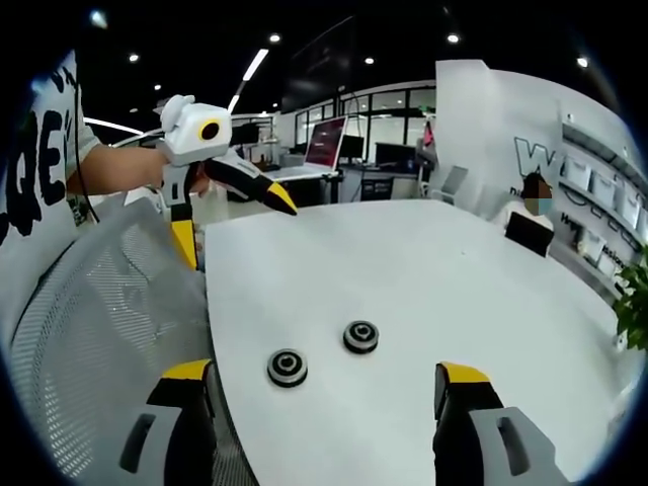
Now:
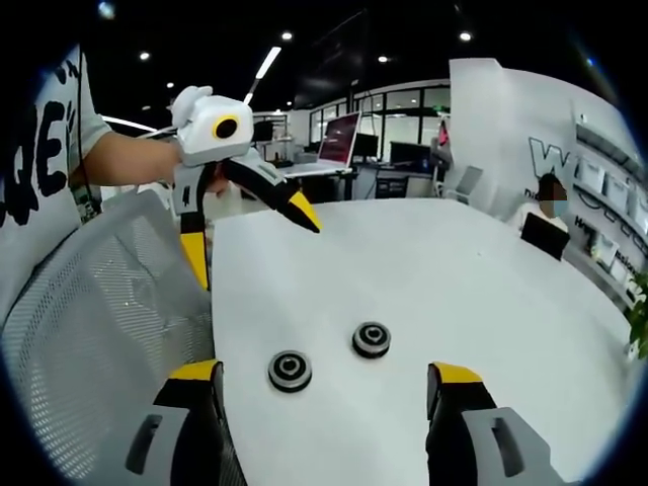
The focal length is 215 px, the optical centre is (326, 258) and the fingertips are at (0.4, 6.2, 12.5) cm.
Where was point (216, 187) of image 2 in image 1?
[198, 187]
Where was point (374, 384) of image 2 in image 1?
[365, 379]
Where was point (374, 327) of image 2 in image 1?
[362, 325]
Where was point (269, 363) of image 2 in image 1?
[268, 361]
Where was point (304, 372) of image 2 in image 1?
[300, 368]
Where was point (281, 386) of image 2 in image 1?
[280, 381]
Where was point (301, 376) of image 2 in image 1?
[298, 372]
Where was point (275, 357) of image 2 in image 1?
[274, 355]
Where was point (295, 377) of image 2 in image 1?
[292, 372]
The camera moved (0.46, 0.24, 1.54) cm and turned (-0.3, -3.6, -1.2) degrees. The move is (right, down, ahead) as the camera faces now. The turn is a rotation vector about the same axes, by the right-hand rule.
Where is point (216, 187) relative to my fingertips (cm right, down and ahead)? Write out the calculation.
Match in image 1: (198, 187)
Lens distortion: too large to triangulate
Depth by eye ≈ 22.9 cm
Right of the camera ≈ -13.5 cm
Down from the camera ≈ -8.7 cm
Offset = (right, down, depth) − fingertips = (-13.5, -8.7, 22.9) − (0.4, 6.2, 12.5) = (-13.9, -14.9, 10.4) cm
Between the fingers? no
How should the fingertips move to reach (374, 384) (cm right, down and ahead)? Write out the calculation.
Match in image 1: (365, 379)
Lens distortion: too large to triangulate
Depth by eye ≈ 18.4 cm
Right of the camera ≈ 4.8 cm
Down from the camera ≈ 12.6 cm
Offset = (right, down, depth) − fingertips = (4.8, 12.6, 18.4) − (0.4, 6.2, 12.5) = (4.4, 6.4, 5.9) cm
Between the fingers? no
